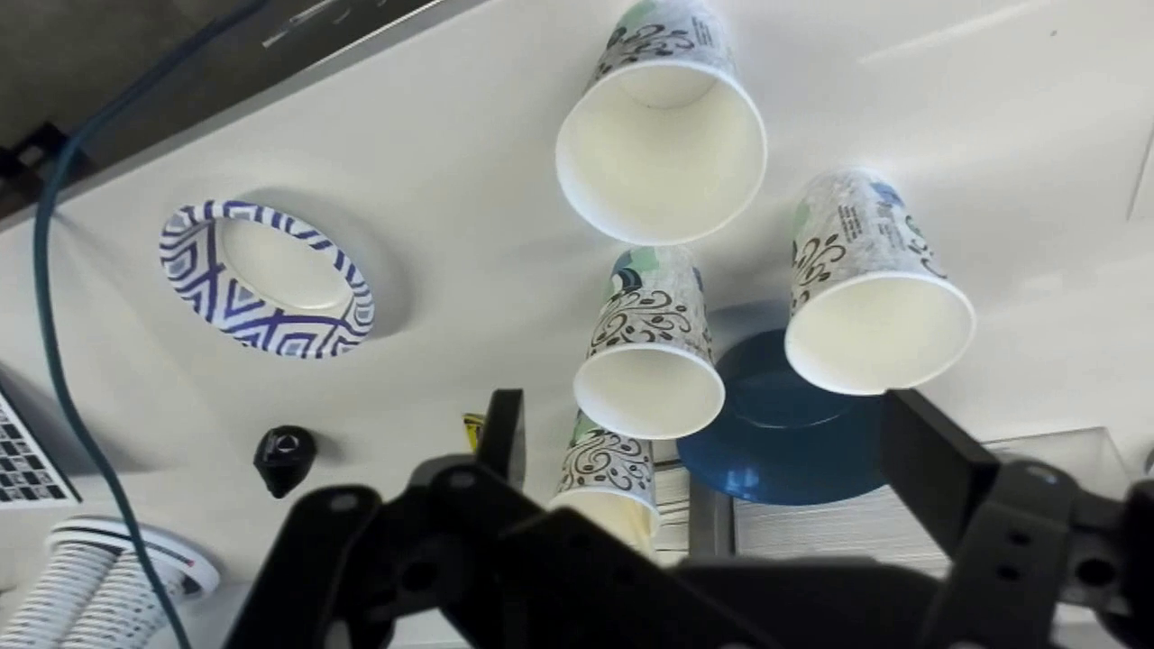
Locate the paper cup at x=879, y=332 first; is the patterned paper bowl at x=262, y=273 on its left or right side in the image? Left
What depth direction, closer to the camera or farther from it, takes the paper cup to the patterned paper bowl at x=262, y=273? Farther
